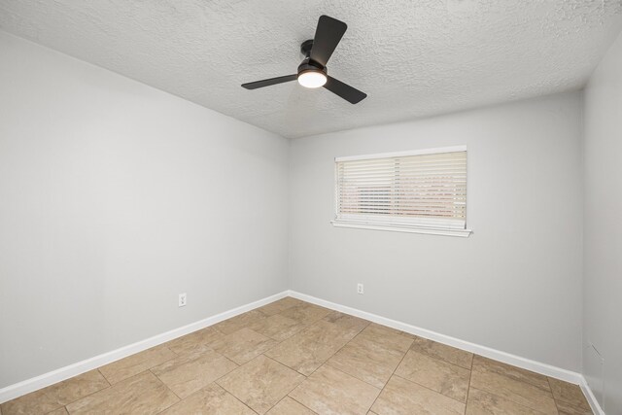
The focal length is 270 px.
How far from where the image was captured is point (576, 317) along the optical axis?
7.11 feet

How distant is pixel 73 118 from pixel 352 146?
2.73 metres

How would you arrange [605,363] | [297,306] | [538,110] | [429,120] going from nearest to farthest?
[605,363] < [538,110] < [429,120] < [297,306]

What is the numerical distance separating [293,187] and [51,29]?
2.82 m

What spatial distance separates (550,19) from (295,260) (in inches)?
136

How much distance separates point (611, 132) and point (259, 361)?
3.02 m

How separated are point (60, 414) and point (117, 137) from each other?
1.98m

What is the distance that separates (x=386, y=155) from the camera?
3.14 metres

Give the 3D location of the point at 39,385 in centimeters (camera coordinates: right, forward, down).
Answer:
(-191, 187, 125)

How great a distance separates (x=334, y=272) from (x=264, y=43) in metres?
2.75

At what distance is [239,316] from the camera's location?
10.7 ft

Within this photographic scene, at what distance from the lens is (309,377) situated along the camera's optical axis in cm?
214

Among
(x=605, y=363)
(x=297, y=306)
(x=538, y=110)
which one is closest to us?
(x=605, y=363)

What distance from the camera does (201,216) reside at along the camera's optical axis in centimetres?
291

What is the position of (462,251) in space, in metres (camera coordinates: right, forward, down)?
(1.51, 2.65, 0.44)

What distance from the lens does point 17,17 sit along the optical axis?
5.05 ft

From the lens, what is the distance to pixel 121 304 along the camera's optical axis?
229 centimetres

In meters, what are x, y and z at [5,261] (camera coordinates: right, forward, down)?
(-2.01, 1.75, 0.36)

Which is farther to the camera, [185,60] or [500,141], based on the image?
[500,141]

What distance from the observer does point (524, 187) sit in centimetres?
236

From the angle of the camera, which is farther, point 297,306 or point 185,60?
point 297,306

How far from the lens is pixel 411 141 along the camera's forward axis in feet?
9.75

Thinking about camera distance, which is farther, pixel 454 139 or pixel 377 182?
pixel 377 182
